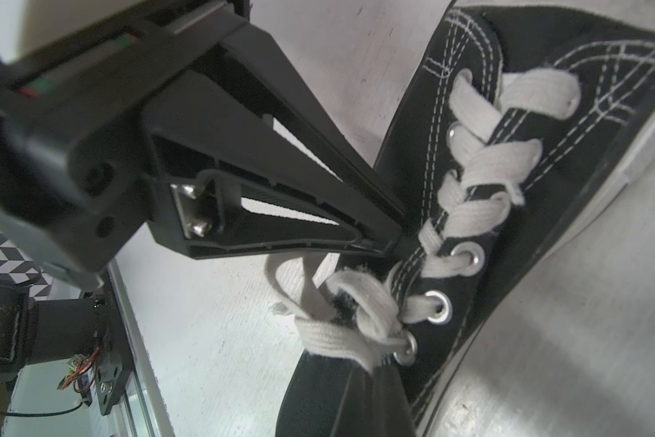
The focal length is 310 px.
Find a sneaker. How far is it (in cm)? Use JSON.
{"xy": [544, 101], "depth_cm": 8.5}
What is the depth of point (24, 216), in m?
0.07
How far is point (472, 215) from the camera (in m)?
0.09
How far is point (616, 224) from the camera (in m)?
0.10
